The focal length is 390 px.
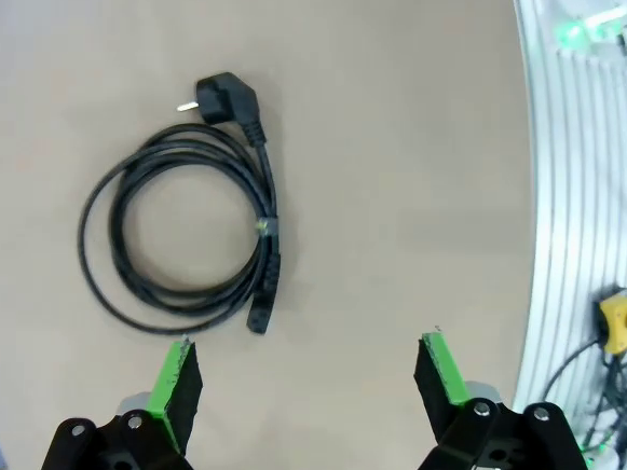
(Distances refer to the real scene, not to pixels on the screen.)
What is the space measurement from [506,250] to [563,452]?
274 mm

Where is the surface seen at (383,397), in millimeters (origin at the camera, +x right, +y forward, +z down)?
(63, 329, 146)

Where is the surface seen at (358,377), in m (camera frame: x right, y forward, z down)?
(0.040, 0.325, 0.124)

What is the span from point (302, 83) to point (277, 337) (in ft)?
0.679

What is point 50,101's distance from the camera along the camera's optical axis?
282mm

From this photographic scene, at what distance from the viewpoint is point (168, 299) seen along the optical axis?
0.307 metres

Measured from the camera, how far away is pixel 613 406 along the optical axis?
0.488 meters

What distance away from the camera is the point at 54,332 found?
1.005ft

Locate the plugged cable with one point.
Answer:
(180, 240)

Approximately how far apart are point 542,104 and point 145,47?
1.571ft

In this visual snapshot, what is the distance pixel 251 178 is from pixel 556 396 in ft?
1.887

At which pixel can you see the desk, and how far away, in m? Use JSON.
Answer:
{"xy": [397, 144], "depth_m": 0.303}

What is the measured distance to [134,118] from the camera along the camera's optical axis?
0.289 metres

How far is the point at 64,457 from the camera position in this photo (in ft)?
0.231

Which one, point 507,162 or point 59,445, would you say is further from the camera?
point 507,162

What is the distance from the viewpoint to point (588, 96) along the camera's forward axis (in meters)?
0.450

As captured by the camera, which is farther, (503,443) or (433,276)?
(433,276)

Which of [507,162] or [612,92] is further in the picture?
[612,92]

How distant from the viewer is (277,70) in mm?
292
